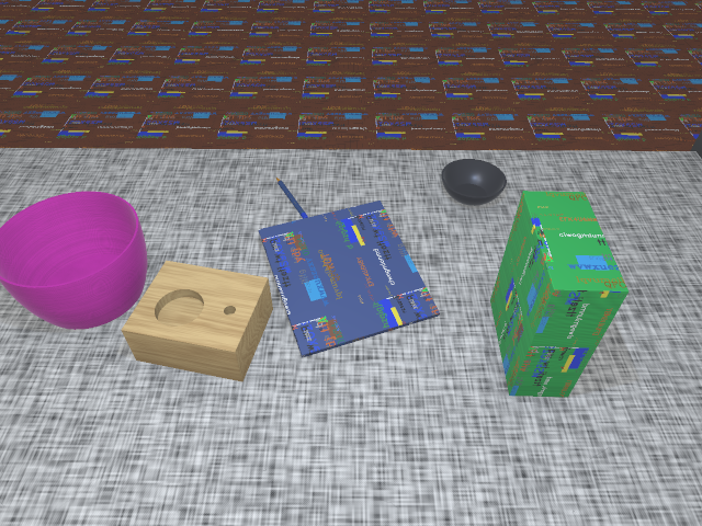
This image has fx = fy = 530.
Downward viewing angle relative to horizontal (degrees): 46
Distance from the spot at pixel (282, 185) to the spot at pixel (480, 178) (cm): 28
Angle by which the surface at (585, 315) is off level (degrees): 90
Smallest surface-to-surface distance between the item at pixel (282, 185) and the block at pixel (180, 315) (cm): 15
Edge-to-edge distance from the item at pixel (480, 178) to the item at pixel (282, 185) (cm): 19
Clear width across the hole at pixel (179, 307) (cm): 5
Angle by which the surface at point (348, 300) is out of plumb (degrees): 81
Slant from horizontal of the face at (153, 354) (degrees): 90
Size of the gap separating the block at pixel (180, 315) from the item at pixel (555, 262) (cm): 25
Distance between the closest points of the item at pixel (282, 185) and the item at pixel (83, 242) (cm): 20
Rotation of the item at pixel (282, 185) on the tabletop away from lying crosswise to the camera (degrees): 62
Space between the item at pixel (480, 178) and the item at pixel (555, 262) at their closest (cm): 15
